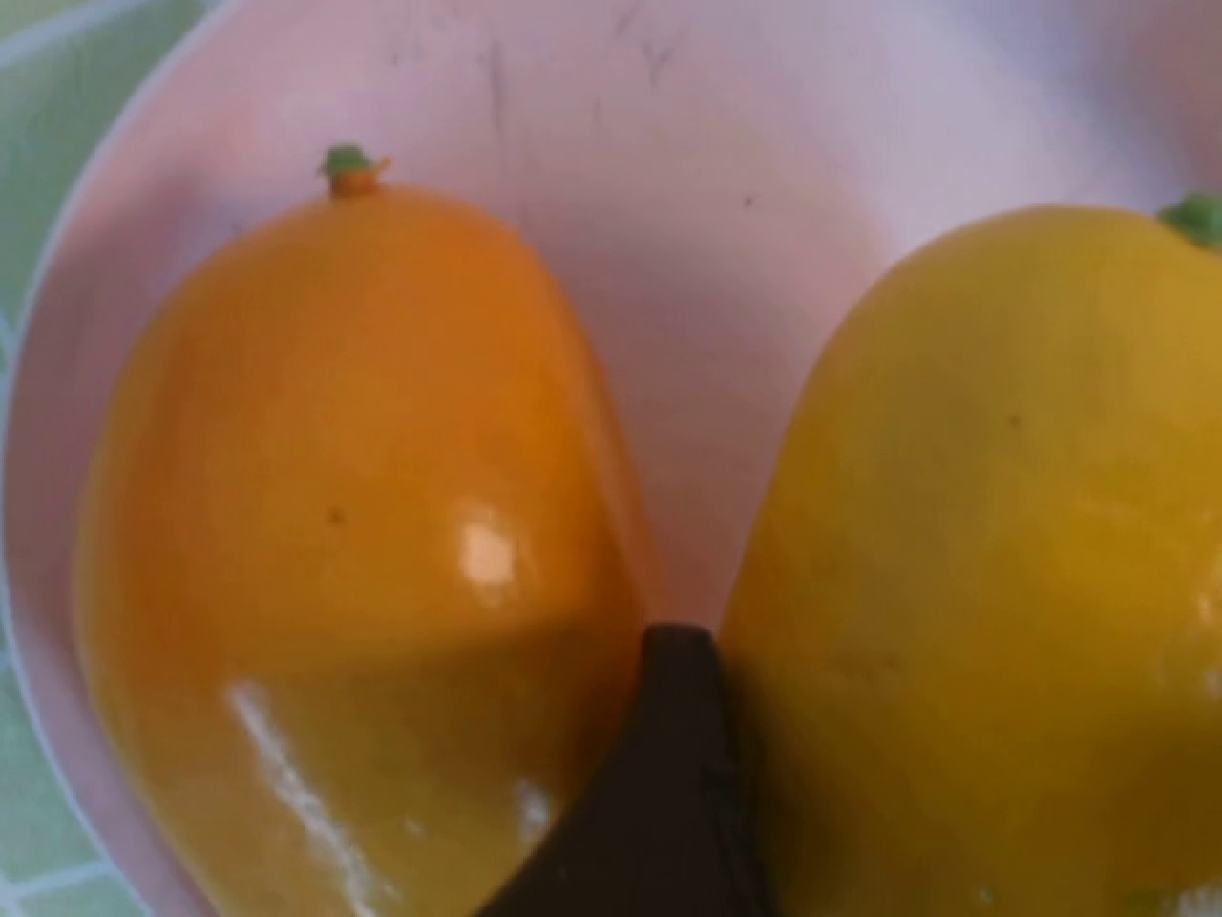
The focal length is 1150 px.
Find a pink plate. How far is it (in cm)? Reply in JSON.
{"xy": [726, 191], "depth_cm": 15.3}
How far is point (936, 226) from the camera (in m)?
0.151
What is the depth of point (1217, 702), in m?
0.082
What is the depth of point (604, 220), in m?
0.154
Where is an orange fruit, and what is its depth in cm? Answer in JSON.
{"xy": [365, 537], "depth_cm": 10.4}
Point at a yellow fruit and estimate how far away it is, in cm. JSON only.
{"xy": [993, 480], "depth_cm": 8.7}
